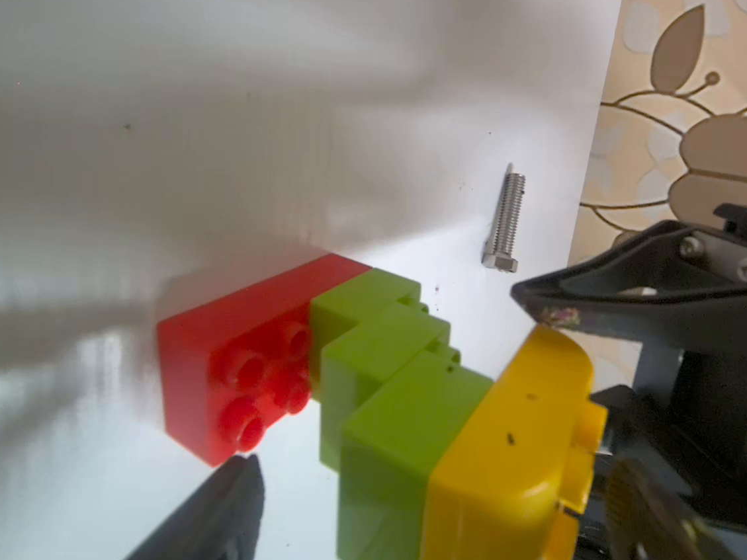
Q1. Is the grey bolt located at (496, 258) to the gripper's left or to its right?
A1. Right

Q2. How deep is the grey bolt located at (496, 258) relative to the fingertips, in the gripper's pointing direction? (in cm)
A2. 19.1 cm

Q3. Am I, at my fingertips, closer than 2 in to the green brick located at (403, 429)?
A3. Yes

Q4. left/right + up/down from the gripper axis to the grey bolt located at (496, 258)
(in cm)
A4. 4.0 cm to the right; 6.0 cm down

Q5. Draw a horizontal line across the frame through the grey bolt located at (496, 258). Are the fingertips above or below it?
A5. Below

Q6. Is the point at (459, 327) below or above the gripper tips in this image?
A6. Above

